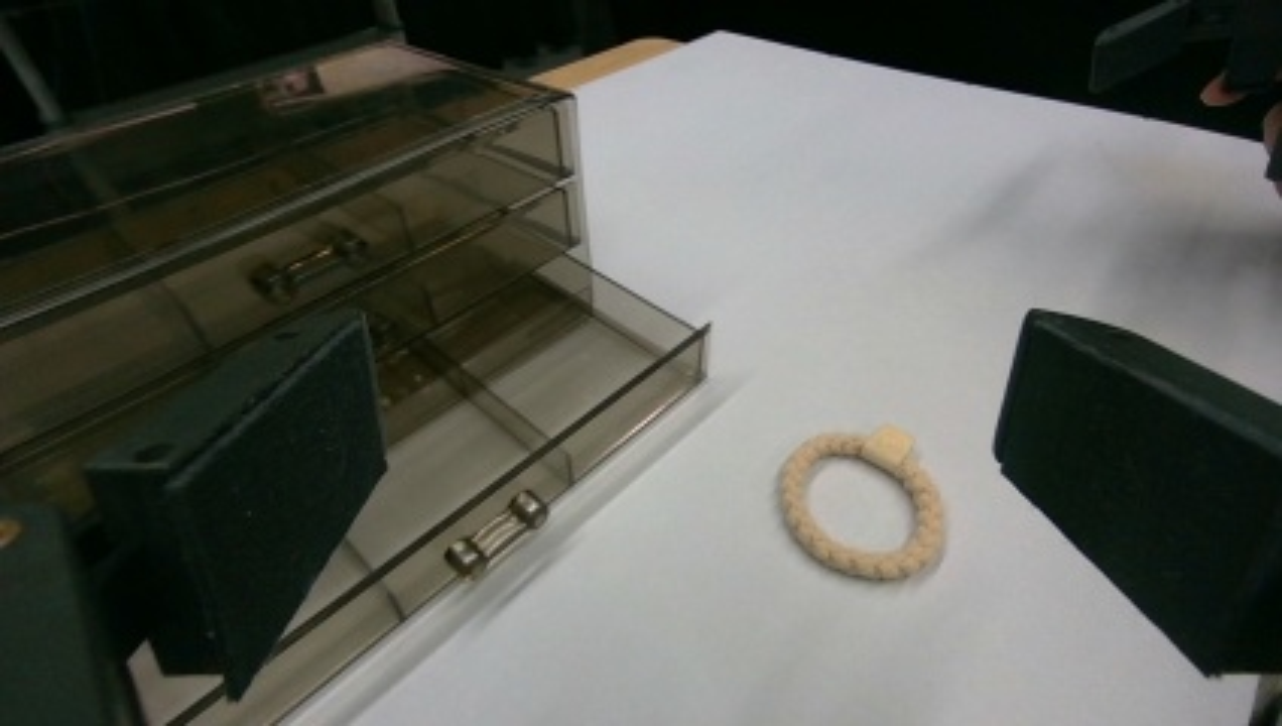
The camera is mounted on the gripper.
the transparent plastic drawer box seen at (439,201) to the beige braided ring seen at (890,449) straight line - 18.7 centimeters
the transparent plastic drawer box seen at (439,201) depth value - 23.3 centimeters
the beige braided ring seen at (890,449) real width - 5.4 centimeters
